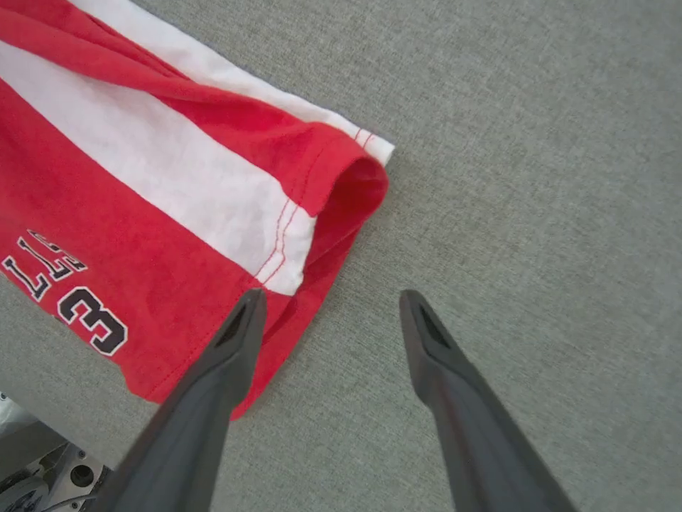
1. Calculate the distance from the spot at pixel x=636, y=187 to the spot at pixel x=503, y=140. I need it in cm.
6.8
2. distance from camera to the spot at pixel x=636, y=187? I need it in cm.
16.3
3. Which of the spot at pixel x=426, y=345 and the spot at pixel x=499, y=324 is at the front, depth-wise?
spot at pixel x=426, y=345
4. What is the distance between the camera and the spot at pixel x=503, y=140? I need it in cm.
16.0
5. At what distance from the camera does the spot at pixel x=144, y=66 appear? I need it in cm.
14.6
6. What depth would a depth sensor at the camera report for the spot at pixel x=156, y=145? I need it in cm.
15.5
